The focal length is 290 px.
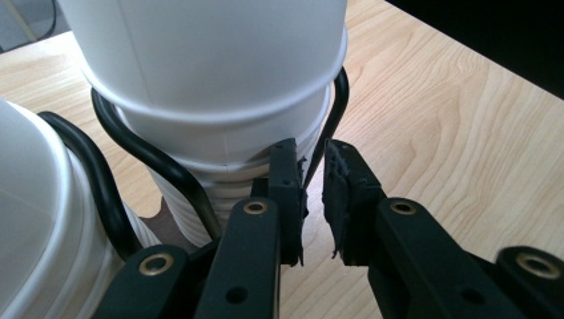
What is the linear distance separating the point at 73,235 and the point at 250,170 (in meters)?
0.050

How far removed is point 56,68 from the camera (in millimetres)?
287

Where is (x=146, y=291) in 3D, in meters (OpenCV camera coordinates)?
(-0.024, 0.024, 0.052)

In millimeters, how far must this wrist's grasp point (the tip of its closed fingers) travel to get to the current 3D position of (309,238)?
120

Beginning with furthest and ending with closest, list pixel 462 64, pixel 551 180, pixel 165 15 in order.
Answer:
pixel 462 64 → pixel 551 180 → pixel 165 15

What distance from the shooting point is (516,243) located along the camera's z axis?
22.9 centimetres

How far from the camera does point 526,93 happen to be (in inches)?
13.14

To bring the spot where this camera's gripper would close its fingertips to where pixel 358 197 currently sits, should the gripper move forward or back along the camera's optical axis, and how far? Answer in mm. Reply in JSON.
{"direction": "back", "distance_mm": 33}

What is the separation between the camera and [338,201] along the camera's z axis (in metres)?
0.089

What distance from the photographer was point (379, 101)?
0.304m

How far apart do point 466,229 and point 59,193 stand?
264 mm

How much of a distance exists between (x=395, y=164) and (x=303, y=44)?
208mm

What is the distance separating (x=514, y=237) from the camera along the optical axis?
0.761 feet

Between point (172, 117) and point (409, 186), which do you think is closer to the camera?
point (172, 117)

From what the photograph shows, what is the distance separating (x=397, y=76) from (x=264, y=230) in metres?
0.319

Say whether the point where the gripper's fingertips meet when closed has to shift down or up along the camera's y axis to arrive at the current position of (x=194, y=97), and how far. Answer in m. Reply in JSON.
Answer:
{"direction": "up", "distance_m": 0.017}

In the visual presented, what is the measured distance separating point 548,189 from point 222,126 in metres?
0.321

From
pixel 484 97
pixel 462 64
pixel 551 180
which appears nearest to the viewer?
pixel 551 180

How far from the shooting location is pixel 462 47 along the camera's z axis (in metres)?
0.377

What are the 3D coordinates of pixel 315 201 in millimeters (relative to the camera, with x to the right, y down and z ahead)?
(27, 34, 233)

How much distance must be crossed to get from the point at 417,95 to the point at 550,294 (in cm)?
29.9

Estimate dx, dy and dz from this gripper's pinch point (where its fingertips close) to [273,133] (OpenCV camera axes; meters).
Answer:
(-0.012, -0.010, -0.026)

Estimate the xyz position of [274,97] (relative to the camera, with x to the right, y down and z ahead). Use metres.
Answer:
(-0.002, -0.016, 0.075)

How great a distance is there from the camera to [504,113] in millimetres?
311

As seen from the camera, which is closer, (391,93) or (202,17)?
(202,17)

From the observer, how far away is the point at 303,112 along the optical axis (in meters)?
0.087

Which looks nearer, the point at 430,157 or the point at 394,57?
the point at 430,157
